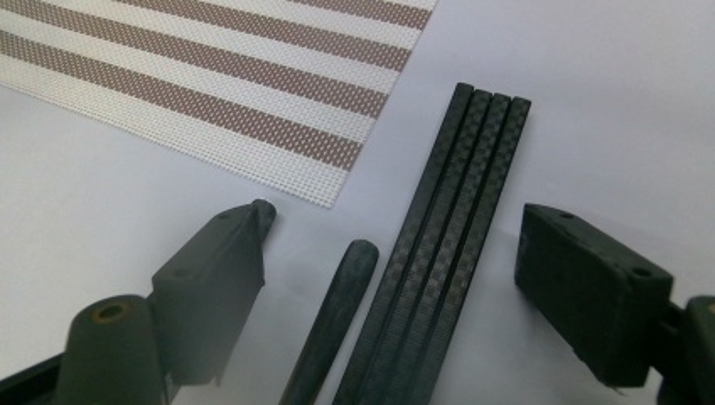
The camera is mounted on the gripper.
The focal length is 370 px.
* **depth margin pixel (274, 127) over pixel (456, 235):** 29mm
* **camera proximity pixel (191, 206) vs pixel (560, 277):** Pixel (560, 277)
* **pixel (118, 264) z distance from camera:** 121mm
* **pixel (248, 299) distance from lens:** 89mm
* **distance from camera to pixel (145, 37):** 163mm
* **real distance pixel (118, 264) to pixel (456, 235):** 109mm
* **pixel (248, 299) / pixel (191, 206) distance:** 53mm
